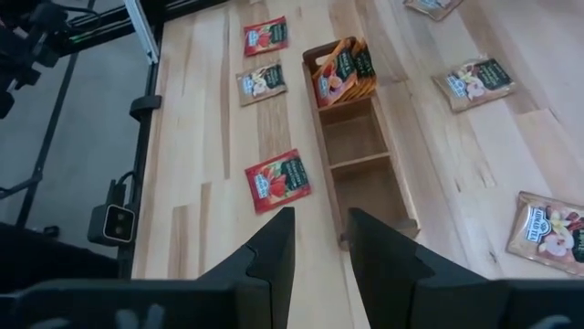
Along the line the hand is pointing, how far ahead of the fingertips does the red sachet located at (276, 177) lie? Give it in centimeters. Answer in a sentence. Depth-wise, along the approach, the red sachet located at (276, 177) lies in front of the fingers by 25.6 cm.
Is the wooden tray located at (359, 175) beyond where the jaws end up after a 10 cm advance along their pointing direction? yes
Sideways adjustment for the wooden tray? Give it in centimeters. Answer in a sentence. The side-to-side move that centers the gripper on the wooden tray is 6.6 cm right.
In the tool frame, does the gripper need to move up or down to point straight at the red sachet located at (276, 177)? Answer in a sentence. In the gripper's own frame, the vertical direction toward the red sachet located at (276, 177) is down.
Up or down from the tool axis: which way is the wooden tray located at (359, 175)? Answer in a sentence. In the tool frame, pointing straight at the wooden tray located at (359, 175) requires the gripper to move down.
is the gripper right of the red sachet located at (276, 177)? yes
